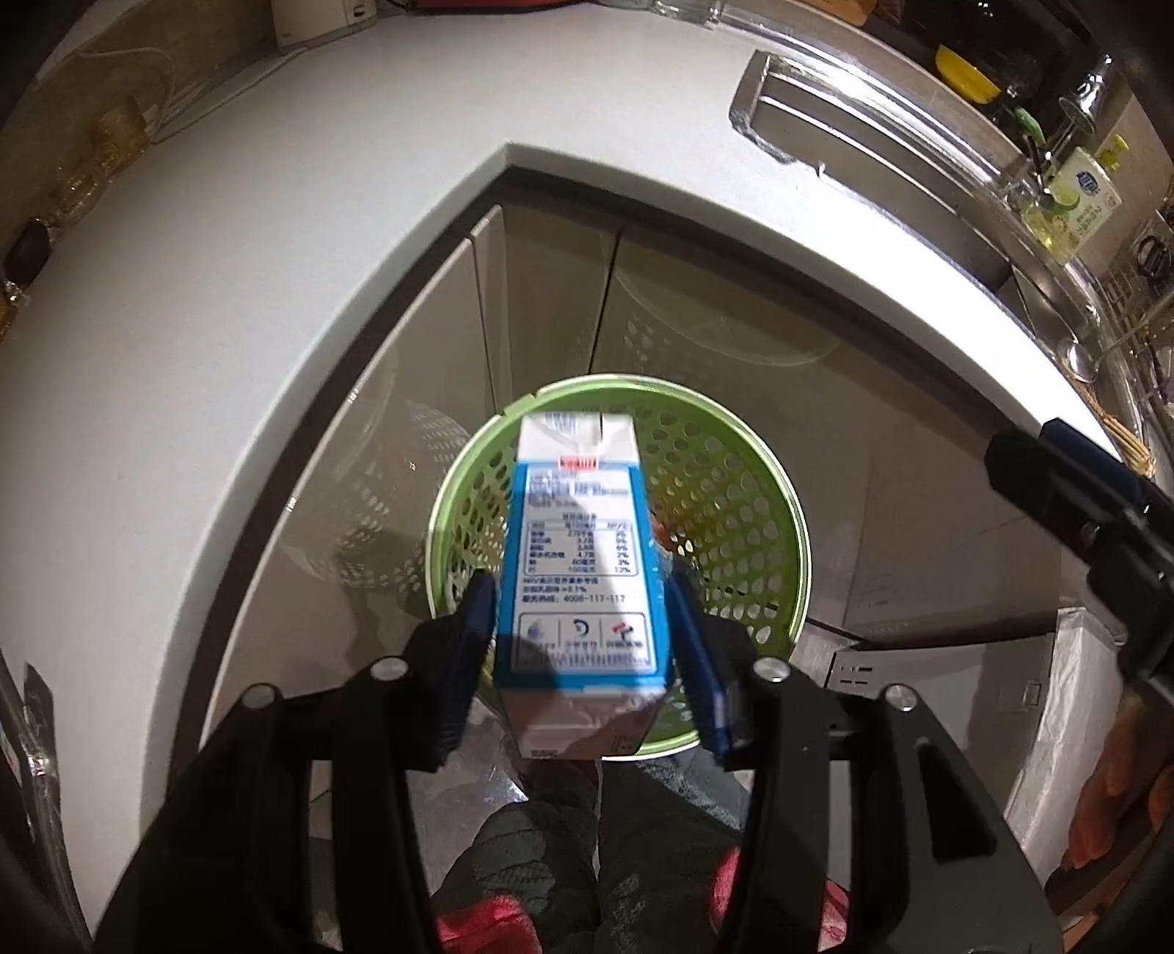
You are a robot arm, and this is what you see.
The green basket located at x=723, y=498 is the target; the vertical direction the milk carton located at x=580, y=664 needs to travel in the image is up.
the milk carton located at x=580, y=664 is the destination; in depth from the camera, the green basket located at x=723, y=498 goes closer
